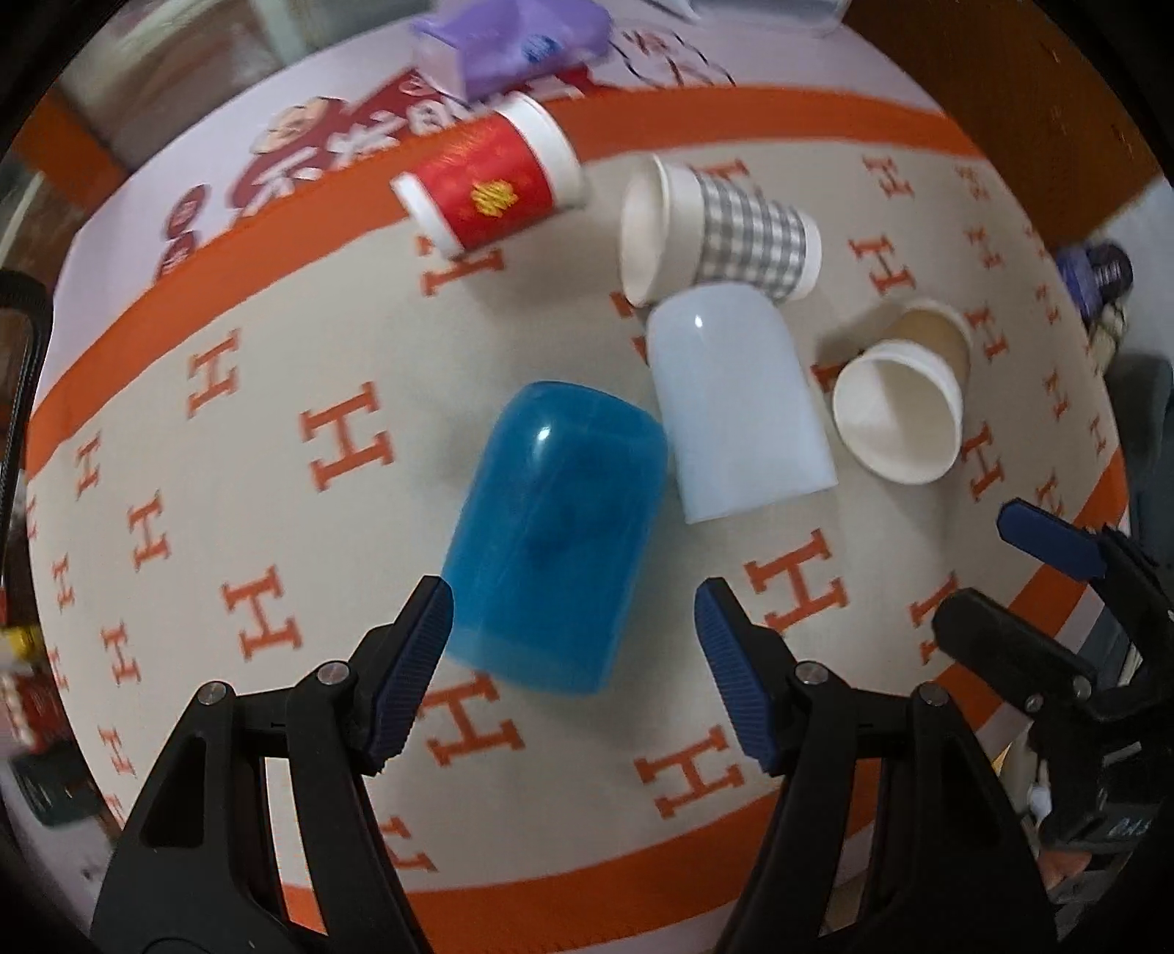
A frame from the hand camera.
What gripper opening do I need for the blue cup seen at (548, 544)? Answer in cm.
6.8
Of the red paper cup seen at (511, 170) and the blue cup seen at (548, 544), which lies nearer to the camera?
blue cup
